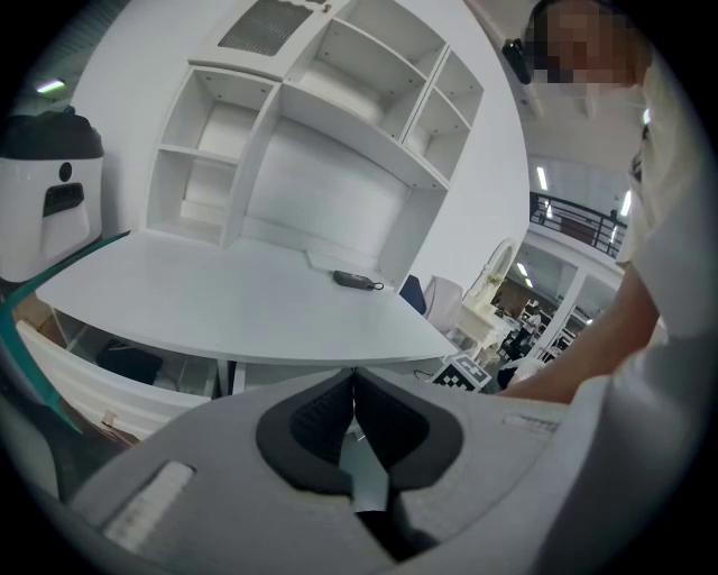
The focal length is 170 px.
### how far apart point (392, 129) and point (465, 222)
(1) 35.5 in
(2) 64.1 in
1

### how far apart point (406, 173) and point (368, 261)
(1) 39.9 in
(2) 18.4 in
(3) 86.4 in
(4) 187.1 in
2

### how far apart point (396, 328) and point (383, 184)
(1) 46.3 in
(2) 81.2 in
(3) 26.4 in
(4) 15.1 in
3

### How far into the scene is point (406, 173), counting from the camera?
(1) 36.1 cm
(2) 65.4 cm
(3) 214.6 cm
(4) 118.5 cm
2

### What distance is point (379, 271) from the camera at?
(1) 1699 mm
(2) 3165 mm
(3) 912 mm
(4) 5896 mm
3

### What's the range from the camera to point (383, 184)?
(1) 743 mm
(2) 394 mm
1

